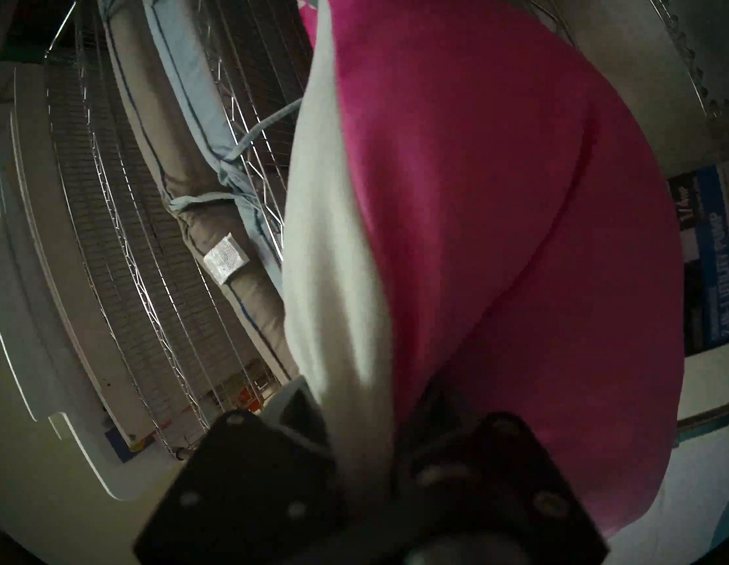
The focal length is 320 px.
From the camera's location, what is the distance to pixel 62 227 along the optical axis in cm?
65.3

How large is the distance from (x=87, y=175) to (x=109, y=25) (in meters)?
0.419

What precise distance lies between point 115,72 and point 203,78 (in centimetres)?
24.0

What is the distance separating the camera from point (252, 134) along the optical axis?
0.365 m

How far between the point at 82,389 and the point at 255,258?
614mm

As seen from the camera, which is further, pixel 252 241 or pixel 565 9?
pixel 565 9

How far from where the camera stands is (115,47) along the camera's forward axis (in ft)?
1.472

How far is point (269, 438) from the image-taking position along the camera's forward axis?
0.073 m

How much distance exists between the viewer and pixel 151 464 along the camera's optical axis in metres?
0.750

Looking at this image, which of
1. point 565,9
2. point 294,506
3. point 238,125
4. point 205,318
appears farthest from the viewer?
point 205,318

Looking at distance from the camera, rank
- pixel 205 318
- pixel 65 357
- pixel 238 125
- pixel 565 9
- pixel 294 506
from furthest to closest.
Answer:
pixel 205 318 → pixel 65 357 → pixel 565 9 → pixel 238 125 → pixel 294 506

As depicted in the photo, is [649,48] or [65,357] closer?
[649,48]

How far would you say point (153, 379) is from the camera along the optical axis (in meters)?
0.774

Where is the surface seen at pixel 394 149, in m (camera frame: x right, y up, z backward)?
(0.009, 0.039, -0.092)

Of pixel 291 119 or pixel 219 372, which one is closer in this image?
pixel 291 119

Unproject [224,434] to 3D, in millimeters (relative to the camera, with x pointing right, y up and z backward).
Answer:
(-33, -36, -73)

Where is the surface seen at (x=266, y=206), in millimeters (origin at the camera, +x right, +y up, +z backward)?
(-128, 98, -407)

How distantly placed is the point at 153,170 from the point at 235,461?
596 mm

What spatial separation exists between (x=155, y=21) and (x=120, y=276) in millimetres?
608

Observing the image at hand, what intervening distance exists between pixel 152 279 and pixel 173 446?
448 millimetres

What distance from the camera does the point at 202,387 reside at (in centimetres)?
89.7

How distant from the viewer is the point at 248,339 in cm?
107.0

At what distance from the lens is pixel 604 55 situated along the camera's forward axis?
57.0 centimetres
